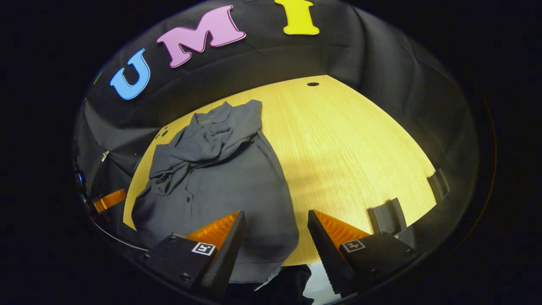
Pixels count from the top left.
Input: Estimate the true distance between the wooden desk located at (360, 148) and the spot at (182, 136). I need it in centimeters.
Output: 64 cm
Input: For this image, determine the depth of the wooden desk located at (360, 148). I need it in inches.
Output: 10 in
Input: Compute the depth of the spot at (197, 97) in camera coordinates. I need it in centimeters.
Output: 57 cm
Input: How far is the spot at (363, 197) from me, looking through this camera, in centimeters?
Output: 18 cm
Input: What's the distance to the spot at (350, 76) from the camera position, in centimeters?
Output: 50 cm
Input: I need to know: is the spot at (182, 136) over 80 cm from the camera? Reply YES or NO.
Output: NO
